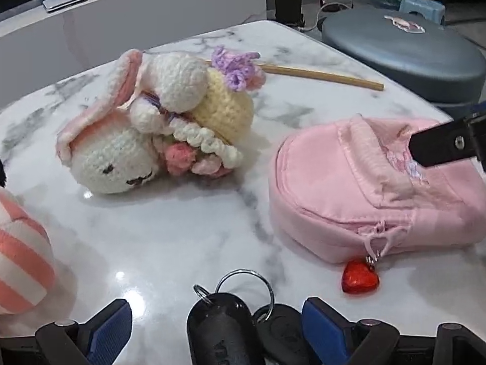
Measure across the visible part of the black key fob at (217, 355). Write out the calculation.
Real size ~ 2.9 cm
Edges: (192, 361), (261, 346)
Size in the image = sqrt((261 - 192)**2 + (361 - 346)**2) = 71 px
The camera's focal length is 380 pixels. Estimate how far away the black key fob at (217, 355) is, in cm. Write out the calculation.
Distance from the camera = focal length * real size / size in the image = 380 * 2.9 / 71 = 15.5 cm
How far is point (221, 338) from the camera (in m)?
0.148
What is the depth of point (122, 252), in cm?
20.5
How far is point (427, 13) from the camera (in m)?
1.363
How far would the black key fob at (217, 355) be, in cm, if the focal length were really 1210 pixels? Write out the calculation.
Distance from the camera = focal length * real size / size in the image = 1210 * 2.9 / 71 = 49.4 cm
